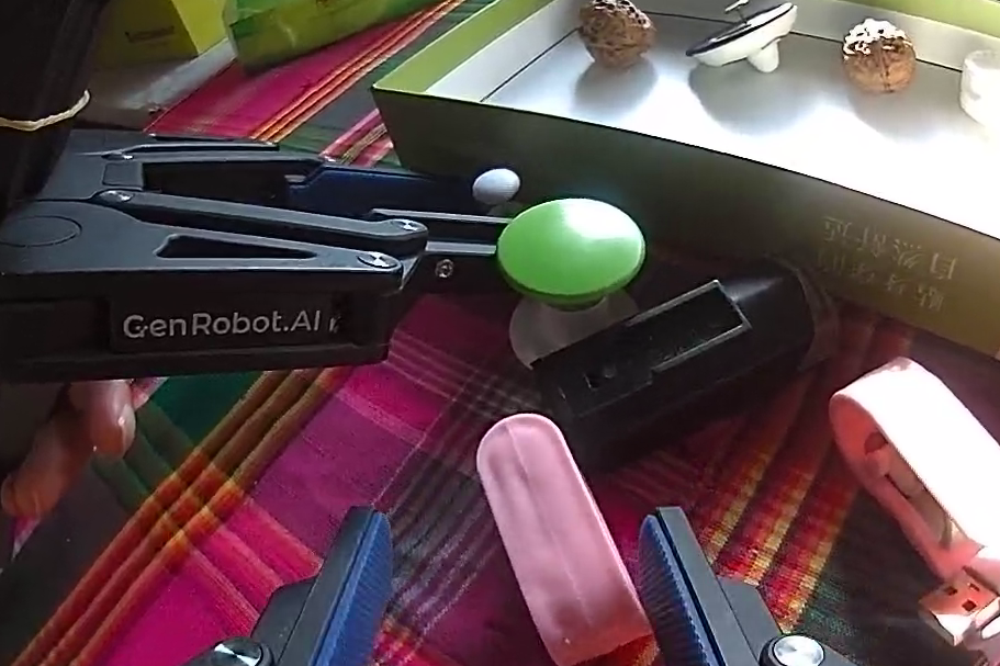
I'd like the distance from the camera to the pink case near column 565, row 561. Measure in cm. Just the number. 10.7
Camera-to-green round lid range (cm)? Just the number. 14.6
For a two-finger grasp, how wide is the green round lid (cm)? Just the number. 3.3
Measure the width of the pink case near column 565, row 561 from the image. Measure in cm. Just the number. 1.7
